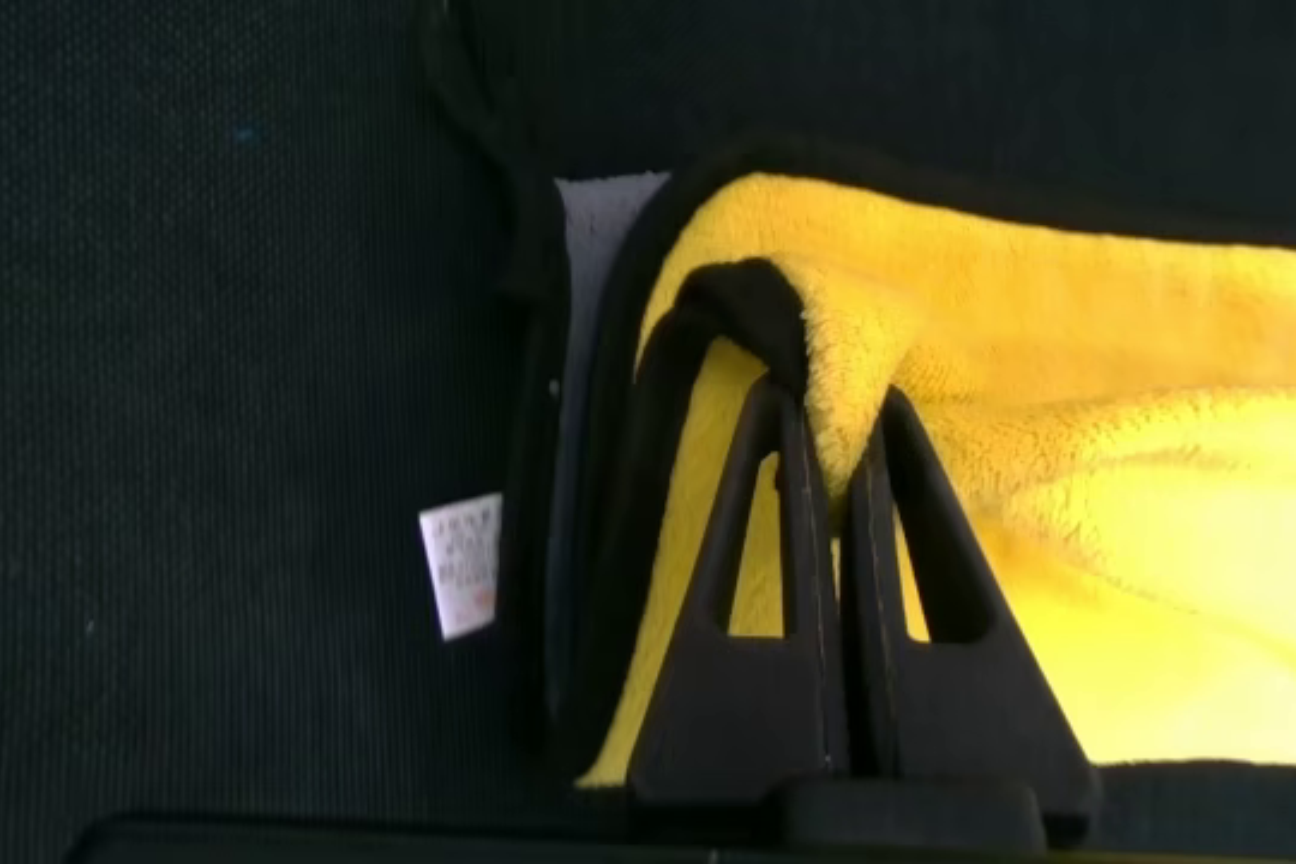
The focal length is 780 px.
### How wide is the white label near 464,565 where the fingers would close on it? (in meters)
My estimate is 0.012 m.

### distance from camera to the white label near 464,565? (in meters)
About 0.152 m.

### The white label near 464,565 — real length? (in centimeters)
Roughly 2.5 cm at its longest.

